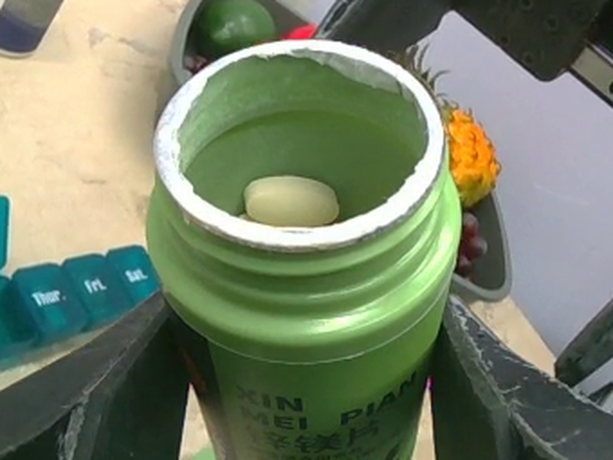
**Range to the spot at pixel (264,51)? A rough figure will do.**
0.11 m

**From this vantage point, how far off is the spot at pixel (595,213)? A rough figure will do.**
0.72 m

**what is distance of the spot at pixel (197,428) to the camera
A rough figure will do.**
0.40 m

**In terms of distance from the camera, by what margin does the spot at pixel (54,27) exceed the spot at pixel (595,453)? A rough figure will do.**
0.47 m

